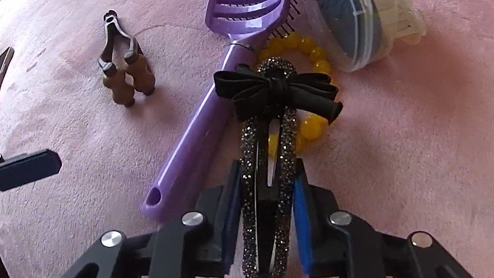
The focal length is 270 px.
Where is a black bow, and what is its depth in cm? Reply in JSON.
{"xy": [255, 95], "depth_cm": 12.3}
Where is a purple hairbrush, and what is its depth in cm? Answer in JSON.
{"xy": [250, 4], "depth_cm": 18.5}
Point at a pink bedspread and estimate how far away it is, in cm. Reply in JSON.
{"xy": [480, 137], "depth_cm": 12.8}
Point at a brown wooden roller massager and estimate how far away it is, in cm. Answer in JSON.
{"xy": [137, 65], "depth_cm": 16.5}
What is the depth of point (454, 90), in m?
0.145
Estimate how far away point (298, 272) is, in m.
0.111
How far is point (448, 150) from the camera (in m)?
0.128
